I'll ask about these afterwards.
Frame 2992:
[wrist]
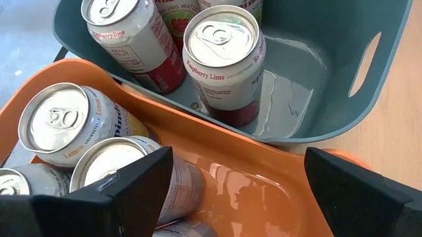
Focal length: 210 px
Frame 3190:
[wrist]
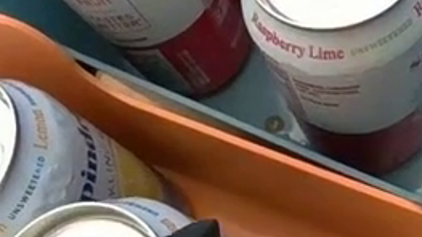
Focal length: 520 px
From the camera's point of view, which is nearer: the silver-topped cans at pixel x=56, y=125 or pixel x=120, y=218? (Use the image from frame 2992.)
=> Pixel x=120, y=218.
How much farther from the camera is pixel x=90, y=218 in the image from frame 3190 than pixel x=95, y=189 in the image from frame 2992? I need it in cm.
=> 8.5 cm.
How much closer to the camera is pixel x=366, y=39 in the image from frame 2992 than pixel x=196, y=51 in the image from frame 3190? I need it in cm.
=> 7.2 cm.
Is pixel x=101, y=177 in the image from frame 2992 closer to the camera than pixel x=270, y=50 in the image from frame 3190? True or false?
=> True.
